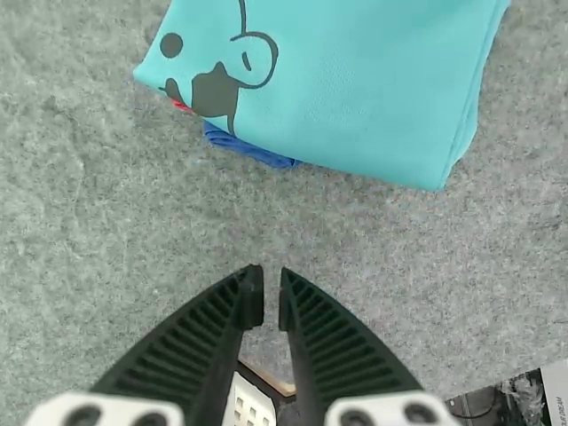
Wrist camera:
Depth check: which is nearer the camera, point (374, 392) or point (31, 208)? Point (374, 392)
Length of the straight line joining point (177, 256) and point (31, 208)? 8.7 cm
point (474, 63) further from lens than point (193, 277)
Reply YES or NO. NO
Report the depth value at point (389, 138). 17.1 cm
Distance from camera to point (177, 256): does it exceed 31 cm? Reply YES or NO. NO
